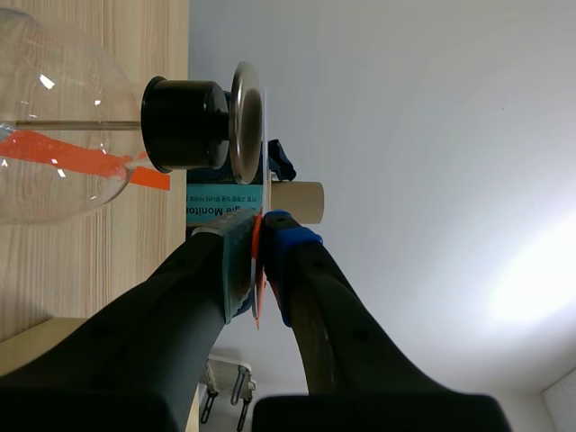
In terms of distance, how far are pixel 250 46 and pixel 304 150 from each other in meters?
0.337

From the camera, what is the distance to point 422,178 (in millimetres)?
1139

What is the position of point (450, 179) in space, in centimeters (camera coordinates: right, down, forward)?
(50.8, -11.1, 113.5)

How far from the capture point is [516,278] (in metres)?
1.432

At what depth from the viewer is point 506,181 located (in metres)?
1.128

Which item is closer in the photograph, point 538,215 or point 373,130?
point 373,130

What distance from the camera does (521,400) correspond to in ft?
7.141

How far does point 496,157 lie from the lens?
107.5 cm

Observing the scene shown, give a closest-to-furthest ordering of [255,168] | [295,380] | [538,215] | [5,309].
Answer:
[255,168] → [5,309] → [538,215] → [295,380]

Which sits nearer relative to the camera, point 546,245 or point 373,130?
point 373,130

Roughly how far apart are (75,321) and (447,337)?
1.891 m

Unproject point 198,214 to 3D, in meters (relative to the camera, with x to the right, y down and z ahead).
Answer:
(-0.157, 0.001, 0.579)

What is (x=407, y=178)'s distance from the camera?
3.750 feet

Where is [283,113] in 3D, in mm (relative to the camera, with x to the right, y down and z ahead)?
(-31, -292, 1026)

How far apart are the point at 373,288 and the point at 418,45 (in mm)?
1000

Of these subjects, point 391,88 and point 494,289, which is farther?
point 494,289

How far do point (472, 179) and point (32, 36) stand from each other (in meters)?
1.174

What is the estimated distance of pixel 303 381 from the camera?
7.417 feet

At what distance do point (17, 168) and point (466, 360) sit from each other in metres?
2.228

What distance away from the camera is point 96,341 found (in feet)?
0.197

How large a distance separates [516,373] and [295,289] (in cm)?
246.7

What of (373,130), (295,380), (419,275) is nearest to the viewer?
(373,130)

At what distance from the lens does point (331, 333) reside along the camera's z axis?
0.219ft
